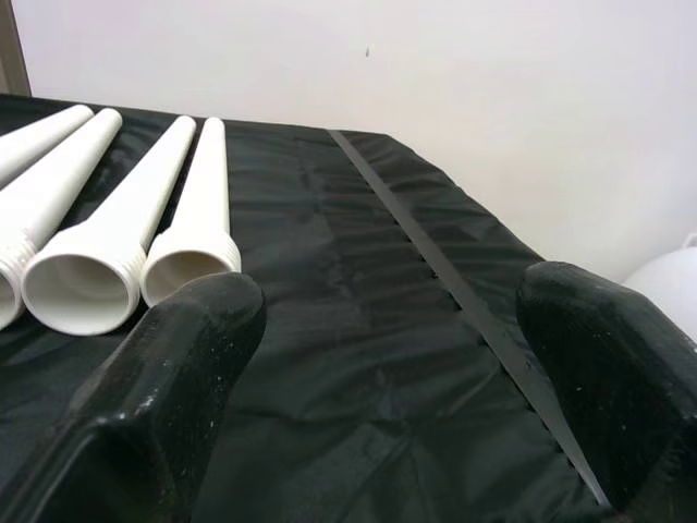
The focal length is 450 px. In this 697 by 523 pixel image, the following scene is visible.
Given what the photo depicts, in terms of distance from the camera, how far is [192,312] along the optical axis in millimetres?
72

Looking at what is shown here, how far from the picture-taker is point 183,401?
0.06m

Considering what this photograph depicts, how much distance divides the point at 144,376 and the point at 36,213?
19.0cm

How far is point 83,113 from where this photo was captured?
37.8 centimetres

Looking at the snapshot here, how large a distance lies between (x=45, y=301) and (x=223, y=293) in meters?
0.13

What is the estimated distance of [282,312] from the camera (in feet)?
0.70

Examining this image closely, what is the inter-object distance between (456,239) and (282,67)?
1.334 ft

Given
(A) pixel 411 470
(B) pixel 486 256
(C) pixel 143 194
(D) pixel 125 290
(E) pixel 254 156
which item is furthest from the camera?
(E) pixel 254 156

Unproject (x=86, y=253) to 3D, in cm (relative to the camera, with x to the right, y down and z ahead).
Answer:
(-9.7, -0.3, 16.0)

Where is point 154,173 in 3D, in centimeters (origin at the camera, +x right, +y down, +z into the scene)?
(-11.9, -5.2, 26.5)

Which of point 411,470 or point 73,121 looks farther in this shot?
point 73,121

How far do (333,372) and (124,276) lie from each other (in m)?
0.09

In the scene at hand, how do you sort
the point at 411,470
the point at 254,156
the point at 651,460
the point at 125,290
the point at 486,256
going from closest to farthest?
the point at 651,460
the point at 411,470
the point at 125,290
the point at 486,256
the point at 254,156

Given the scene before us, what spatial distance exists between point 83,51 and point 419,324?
1.762 feet

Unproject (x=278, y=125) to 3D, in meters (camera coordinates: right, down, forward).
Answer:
(-0.090, -0.163, 0.537)

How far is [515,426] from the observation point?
0.17 meters

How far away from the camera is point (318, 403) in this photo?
167mm

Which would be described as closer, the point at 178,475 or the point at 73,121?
the point at 178,475

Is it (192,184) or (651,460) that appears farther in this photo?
(192,184)

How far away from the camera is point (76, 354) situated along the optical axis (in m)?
0.17

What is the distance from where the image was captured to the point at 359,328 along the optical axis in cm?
21.0

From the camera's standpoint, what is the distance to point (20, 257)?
165 mm

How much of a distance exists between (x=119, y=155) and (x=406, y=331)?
0.930ft
